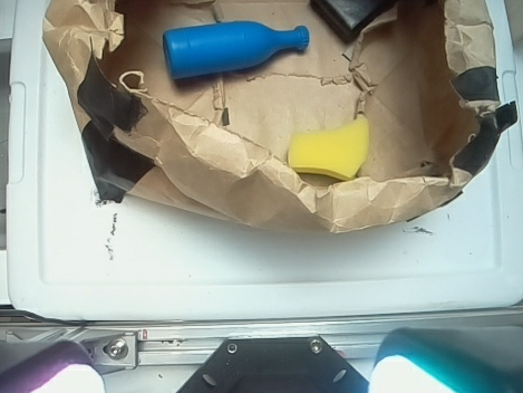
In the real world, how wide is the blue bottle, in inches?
1.4 inches
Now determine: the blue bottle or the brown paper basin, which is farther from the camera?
the blue bottle
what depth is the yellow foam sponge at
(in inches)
10.0 inches
